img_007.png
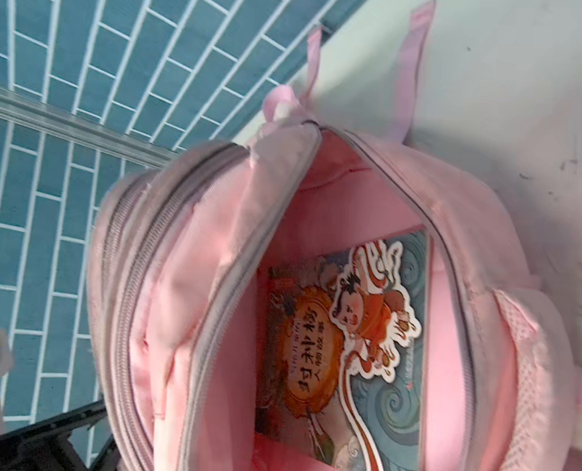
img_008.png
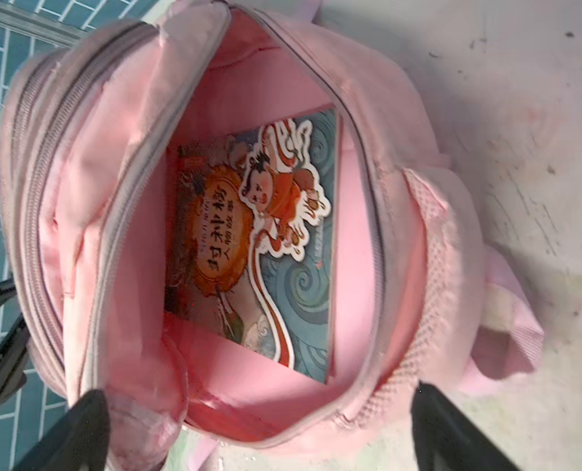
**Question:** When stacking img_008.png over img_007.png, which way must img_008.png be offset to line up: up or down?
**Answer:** down

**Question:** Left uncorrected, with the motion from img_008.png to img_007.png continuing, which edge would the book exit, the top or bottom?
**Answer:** bottom

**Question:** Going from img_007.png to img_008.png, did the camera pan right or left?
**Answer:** right

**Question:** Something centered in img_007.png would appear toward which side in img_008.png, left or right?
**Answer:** left

